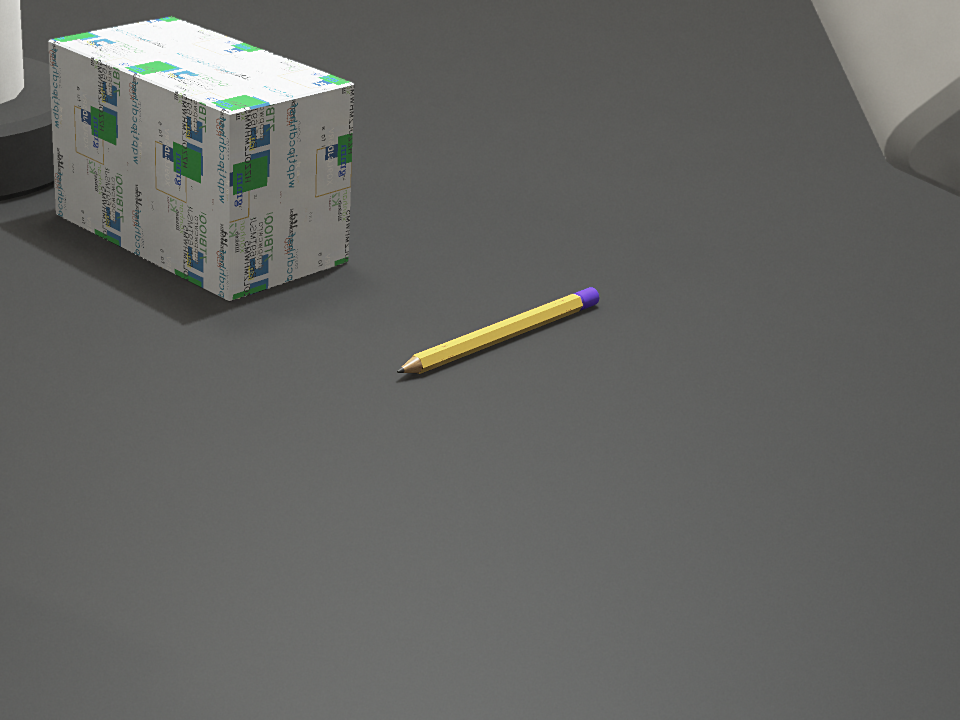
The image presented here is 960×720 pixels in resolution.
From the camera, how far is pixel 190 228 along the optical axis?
2.339ft

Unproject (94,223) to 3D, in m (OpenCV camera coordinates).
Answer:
(-0.164, -0.058, 0.760)

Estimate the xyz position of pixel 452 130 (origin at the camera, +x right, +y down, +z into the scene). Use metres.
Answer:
(-0.014, -0.118, 0.916)

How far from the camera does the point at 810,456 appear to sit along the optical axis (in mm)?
625

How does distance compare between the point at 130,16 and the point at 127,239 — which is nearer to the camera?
the point at 127,239

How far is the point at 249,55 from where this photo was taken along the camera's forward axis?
29.21 inches

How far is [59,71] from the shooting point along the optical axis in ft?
2.45

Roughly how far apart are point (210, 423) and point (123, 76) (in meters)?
0.17

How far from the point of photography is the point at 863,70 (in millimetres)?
336

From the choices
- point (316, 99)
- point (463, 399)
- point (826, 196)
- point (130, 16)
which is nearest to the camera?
point (463, 399)

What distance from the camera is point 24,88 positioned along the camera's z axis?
82.3cm

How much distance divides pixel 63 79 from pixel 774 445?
335 mm

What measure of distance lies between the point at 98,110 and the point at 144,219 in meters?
0.05

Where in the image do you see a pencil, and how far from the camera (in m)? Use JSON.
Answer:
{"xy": [500, 332], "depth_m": 0.688}

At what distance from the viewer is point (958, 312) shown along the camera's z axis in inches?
29.40

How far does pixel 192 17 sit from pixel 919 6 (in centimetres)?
80.0

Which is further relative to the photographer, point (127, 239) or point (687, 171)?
point (687, 171)

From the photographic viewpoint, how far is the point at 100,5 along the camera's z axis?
3.558 ft
